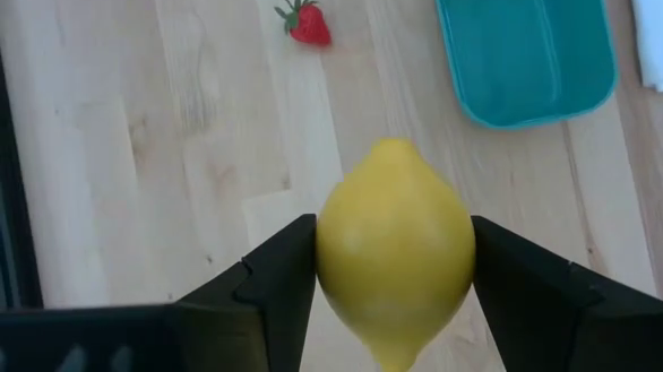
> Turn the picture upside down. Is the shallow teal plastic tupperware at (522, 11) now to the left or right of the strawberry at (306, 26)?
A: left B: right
A
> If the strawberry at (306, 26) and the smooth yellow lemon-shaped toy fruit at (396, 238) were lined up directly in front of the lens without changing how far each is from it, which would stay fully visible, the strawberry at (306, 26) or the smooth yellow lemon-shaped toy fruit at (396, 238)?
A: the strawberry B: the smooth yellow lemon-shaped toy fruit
B
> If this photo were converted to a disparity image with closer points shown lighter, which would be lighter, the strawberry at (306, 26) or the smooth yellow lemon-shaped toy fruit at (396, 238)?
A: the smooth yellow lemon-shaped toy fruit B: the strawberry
A
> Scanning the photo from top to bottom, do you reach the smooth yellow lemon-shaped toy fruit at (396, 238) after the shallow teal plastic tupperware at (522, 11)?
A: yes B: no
A
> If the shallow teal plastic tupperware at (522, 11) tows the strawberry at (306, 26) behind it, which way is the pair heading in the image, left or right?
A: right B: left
A
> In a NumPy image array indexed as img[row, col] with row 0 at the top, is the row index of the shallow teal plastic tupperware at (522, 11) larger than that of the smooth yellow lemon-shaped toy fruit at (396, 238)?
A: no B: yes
A
